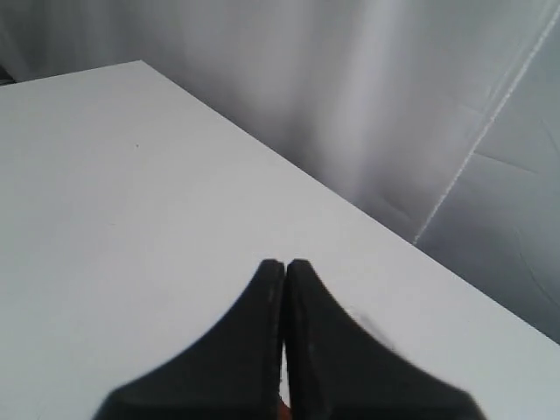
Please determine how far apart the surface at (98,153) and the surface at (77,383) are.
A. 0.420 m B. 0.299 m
A.
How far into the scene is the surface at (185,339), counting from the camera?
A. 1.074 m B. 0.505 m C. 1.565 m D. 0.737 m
B.
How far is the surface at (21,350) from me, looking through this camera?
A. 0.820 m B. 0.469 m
B.
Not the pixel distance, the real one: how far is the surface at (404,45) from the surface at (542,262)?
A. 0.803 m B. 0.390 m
B.
